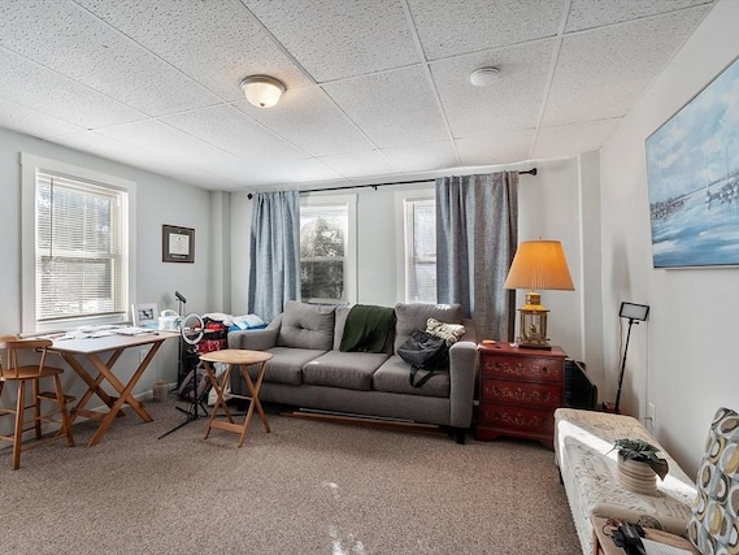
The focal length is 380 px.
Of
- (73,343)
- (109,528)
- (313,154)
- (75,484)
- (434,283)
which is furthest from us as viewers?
(434,283)

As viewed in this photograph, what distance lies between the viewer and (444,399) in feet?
9.39

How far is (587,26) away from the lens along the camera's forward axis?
1.64 metres

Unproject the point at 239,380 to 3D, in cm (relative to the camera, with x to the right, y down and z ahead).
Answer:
(-117, 92, 342)

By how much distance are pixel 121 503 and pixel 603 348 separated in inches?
139

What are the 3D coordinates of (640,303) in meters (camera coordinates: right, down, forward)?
(1.68, 0.16, 2.38)

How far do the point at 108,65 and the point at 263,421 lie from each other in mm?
2528

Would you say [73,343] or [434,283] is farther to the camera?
[434,283]

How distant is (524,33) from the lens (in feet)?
5.51

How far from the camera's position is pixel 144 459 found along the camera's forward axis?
2.47 meters

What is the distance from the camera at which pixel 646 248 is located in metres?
2.27

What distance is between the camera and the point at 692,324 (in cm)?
176

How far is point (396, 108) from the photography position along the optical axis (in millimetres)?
2432

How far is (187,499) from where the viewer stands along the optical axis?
2033mm

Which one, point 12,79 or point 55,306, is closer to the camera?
point 12,79

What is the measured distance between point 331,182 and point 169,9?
9.15 feet

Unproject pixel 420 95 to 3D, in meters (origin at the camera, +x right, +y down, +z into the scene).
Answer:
(0.30, -1.07, 2.26)

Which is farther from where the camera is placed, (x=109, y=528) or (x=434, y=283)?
(x=434, y=283)

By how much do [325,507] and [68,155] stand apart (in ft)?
11.0

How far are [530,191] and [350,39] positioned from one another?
2468mm

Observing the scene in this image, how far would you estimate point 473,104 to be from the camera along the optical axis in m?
2.37

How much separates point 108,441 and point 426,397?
7.71 feet

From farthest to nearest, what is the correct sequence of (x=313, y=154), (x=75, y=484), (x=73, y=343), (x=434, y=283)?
1. (x=434, y=283)
2. (x=313, y=154)
3. (x=73, y=343)
4. (x=75, y=484)
